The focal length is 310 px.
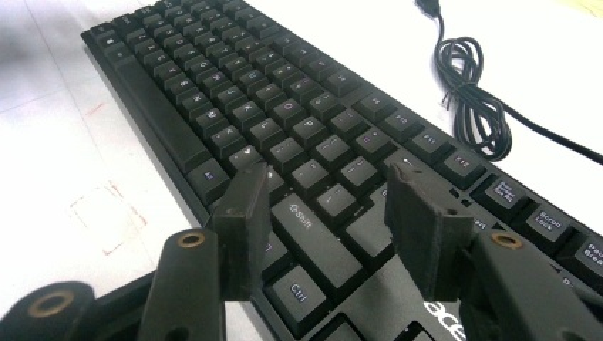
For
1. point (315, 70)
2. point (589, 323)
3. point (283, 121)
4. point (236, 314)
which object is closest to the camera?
point (589, 323)

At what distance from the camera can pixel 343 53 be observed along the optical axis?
9.66 inches

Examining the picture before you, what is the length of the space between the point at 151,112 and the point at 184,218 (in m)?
0.070

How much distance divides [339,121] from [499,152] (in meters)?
0.085

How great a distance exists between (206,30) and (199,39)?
14 mm

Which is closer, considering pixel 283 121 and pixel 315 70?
pixel 283 121

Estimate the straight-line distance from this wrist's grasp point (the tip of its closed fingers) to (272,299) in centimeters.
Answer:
4.8

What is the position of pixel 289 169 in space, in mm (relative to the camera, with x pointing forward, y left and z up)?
(154, 6, 0)

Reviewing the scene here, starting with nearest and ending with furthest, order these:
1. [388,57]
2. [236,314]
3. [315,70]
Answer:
[236,314] < [315,70] < [388,57]

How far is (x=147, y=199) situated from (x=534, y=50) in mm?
301

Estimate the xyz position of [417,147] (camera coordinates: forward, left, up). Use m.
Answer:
(0.155, -0.059, 0.011)

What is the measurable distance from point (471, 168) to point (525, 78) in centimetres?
13.0

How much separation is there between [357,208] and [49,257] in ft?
0.498

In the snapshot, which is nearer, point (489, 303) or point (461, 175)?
point (489, 303)

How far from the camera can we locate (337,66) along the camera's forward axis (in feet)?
0.653

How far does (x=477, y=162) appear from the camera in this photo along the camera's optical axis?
5.79 inches

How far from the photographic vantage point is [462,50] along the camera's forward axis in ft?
0.758

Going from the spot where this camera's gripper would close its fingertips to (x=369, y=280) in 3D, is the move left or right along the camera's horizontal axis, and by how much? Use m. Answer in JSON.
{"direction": "right", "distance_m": 0.018}

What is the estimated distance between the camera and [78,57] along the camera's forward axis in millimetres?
254

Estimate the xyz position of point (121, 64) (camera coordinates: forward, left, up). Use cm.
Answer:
(21.6, 12.6, 7.4)

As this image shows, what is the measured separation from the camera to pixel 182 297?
0.177 ft

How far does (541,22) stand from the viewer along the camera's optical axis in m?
0.268

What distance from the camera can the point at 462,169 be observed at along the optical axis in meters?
0.145

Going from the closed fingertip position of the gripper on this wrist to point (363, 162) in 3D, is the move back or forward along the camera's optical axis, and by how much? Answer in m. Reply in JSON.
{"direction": "forward", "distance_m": 0.038}

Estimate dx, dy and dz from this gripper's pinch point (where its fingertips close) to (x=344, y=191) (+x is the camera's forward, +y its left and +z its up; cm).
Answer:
(3.0, -1.1, -0.3)

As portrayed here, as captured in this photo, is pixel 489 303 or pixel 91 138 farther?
pixel 91 138

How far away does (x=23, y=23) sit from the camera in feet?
0.948
